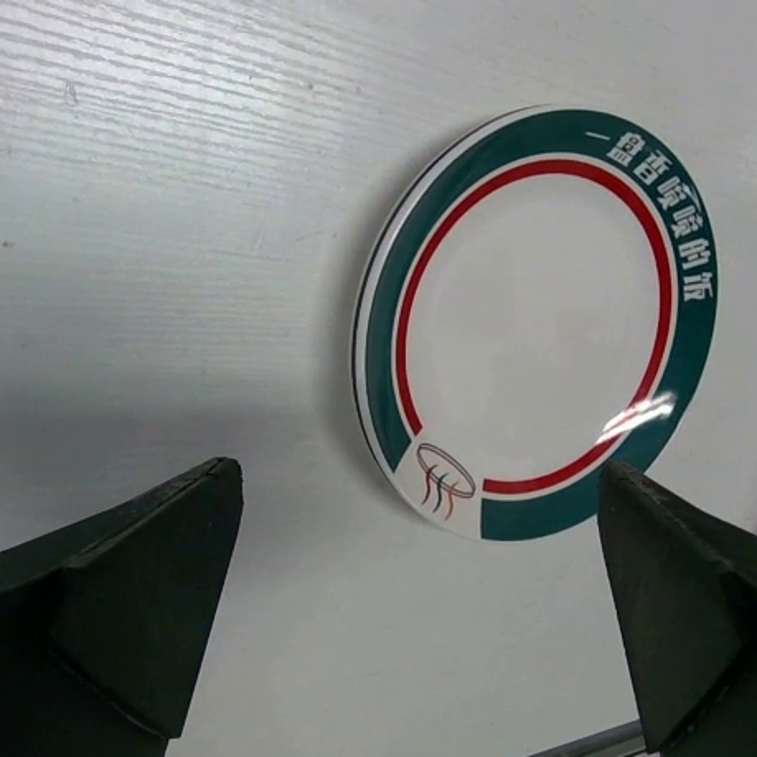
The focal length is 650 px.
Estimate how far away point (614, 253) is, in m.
0.309
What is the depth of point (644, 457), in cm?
34.7
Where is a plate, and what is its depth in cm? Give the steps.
Pixel: (535, 322)
Endpoints: (484, 538), (583, 109)
Size in pixels = √((583 - 484)² + (538 - 109)²) = 440 px
True size ≈ 19.2 cm
Distance from the camera = focal length · true size / size in pixels = 650 · 19.2 / 440 = 28.4 cm
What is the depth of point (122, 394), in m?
0.236
